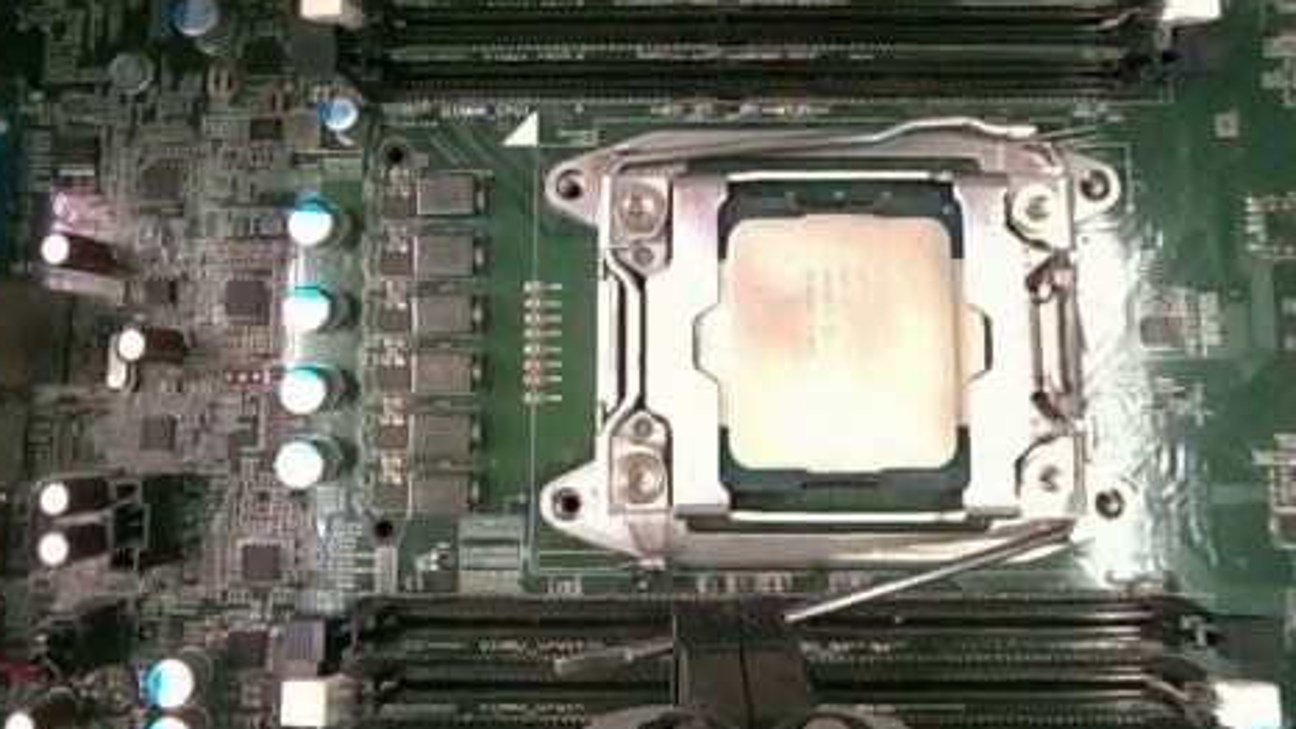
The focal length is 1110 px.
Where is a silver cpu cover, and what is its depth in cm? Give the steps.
Position in the image: (860, 326)
Opposite edges: (599, 340), (1080, 348)
Size in the image = sqrt((1080 - 599)^2 + (348 - 340)^2) = 481 px
Real size ≈ 8.3 cm
Depth = focal length * real size / size in the image = 1110 * 8.3 / 481 = 19.2 cm
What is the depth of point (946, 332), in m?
0.188
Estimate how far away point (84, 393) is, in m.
0.195
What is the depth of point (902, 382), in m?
0.186
